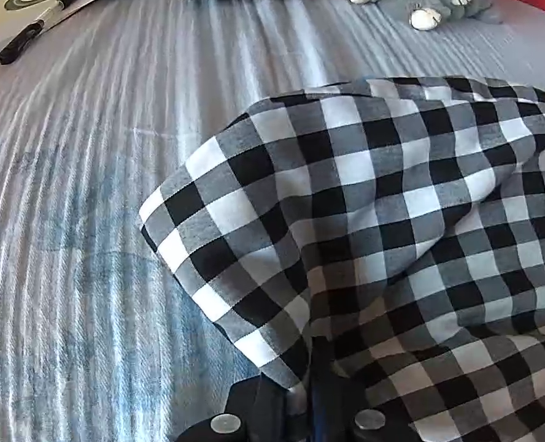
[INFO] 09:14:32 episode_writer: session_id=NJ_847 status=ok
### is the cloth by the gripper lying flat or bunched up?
It's bunched up and creased where the gripper is.

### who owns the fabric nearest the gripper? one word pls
Unknown

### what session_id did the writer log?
The logged session_id is NJ_847.

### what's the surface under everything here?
Blue-grey striped fabric

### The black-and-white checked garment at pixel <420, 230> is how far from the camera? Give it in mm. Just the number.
117

